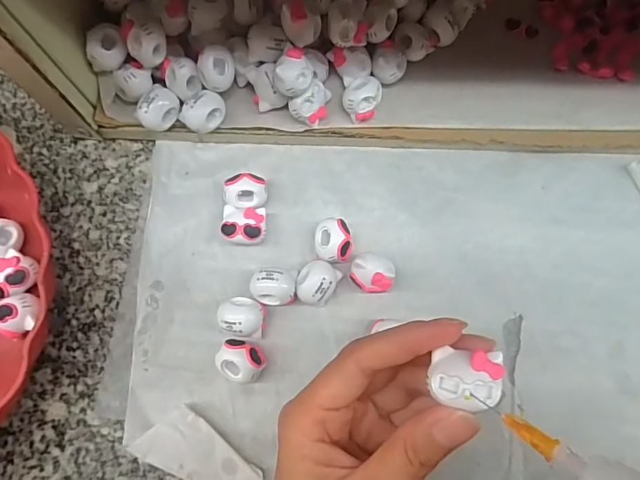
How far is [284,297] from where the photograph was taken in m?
0.253

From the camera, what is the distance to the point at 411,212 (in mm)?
276

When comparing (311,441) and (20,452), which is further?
(20,452)

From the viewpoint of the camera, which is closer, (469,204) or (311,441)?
(311,441)

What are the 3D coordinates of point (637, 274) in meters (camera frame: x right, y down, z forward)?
(0.195, 0.021, 0.271)

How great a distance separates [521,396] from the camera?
0.249 metres

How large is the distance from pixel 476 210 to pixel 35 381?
0.276 meters

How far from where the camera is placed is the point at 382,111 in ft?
0.935

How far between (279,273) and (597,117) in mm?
222

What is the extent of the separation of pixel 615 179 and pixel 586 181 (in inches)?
0.75

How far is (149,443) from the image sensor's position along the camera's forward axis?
23.8 cm

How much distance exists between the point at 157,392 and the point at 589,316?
254 millimetres

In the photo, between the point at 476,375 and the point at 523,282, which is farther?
the point at 523,282

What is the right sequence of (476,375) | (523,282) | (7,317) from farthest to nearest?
(523,282) > (7,317) > (476,375)

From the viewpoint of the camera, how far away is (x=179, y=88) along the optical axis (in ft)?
0.873

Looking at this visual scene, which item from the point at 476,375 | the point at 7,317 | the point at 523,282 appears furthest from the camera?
the point at 523,282

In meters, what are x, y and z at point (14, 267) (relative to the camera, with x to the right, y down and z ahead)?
(-0.166, 0.015, 0.252)

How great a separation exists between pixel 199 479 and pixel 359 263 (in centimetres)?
14.1

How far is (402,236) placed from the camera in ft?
0.896

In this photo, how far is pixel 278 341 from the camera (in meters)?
0.261

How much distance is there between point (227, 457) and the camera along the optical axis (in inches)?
9.44

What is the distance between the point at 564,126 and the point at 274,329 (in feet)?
0.716

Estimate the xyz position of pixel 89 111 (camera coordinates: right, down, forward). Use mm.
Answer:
(-135, -75, 269)
